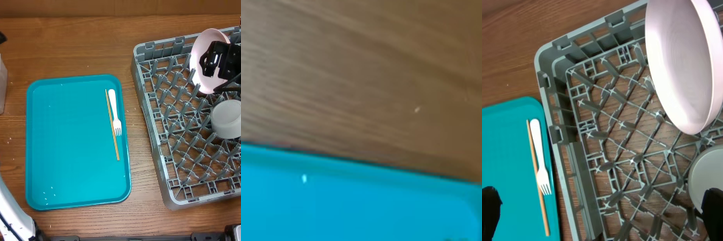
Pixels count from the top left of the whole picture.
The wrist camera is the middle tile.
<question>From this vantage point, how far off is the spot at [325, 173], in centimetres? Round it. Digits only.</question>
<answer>35</answer>
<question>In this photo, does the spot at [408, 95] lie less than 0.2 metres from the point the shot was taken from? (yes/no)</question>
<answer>No</answer>
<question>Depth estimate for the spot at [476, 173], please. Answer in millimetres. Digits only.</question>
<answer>442</answer>
